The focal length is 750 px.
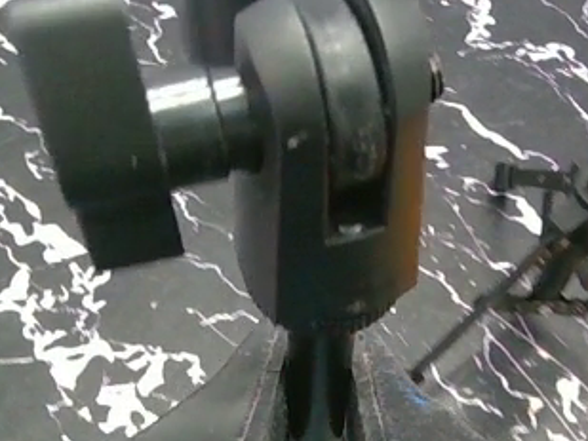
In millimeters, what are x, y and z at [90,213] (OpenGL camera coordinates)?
(-20, 1, -73)

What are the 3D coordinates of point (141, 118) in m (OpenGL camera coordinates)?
(-0.014, 0.009, -0.070)

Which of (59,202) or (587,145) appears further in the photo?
(587,145)

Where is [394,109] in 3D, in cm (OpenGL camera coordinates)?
(1.0, 1.1, -7.4)

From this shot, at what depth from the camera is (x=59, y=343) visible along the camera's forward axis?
348mm

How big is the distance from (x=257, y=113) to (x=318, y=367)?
0.051m

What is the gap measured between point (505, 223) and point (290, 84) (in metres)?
0.348

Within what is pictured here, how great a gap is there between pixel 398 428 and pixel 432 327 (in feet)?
0.912

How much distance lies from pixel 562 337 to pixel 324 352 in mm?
280

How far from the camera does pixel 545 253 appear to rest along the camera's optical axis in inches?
11.67

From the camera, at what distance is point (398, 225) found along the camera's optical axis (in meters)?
0.083

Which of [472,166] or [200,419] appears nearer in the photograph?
[200,419]

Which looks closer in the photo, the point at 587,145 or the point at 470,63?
the point at 587,145

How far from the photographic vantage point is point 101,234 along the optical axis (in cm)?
7.6

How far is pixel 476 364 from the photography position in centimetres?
34.7

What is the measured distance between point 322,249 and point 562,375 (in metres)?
0.298

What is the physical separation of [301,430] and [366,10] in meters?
0.073

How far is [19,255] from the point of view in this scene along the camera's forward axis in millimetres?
377

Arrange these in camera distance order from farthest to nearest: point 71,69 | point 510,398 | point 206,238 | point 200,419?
1. point 206,238
2. point 510,398
3. point 200,419
4. point 71,69

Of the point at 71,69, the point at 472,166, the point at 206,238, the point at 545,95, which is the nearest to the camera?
the point at 71,69

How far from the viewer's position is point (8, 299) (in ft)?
1.186

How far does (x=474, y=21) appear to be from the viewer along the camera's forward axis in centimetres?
50.2

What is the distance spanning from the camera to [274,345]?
0.122 meters
